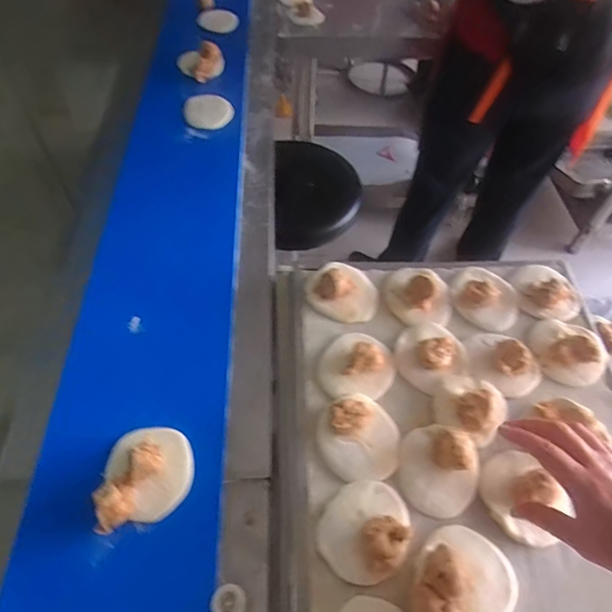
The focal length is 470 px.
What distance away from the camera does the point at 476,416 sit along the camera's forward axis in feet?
1.683

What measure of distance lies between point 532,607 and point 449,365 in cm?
24.5

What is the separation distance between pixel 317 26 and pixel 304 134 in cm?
37.5

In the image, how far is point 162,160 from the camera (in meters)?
0.795

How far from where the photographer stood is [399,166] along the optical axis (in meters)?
1.842

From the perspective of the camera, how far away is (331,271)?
1.993 ft

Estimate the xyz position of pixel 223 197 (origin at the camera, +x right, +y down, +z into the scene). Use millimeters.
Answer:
(-136, -180, 773)

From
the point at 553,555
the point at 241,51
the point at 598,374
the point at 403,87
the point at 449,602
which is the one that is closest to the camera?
the point at 449,602

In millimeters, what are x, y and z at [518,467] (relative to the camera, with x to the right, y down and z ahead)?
(225, 171, 494)

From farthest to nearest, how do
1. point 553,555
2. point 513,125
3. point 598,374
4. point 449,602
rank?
1. point 513,125
2. point 598,374
3. point 553,555
4. point 449,602

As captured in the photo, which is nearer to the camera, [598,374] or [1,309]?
[598,374]

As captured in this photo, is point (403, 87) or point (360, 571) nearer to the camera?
point (360, 571)

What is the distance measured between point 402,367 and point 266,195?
1.235 ft

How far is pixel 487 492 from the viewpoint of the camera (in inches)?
19.14

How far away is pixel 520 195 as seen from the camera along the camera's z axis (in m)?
1.480

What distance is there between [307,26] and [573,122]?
71.5 cm

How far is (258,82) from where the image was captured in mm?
962

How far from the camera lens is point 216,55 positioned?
950 millimetres

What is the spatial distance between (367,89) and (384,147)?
684 mm

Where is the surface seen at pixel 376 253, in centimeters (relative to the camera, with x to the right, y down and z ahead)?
(26.2, -19.5, 173.0)

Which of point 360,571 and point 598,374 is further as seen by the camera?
point 598,374

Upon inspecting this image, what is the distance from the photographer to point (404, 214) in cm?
148.0

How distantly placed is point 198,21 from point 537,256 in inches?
54.53
